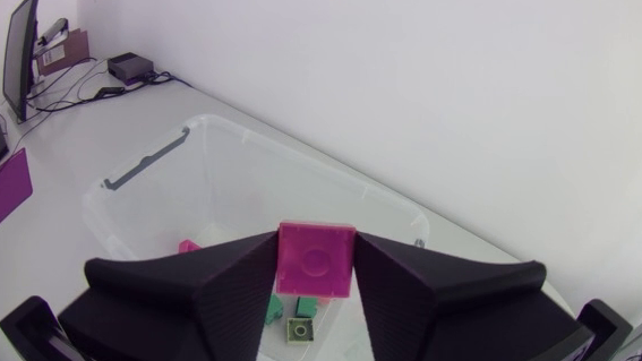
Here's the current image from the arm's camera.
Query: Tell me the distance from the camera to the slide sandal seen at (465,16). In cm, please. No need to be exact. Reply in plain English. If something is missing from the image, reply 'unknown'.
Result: unknown
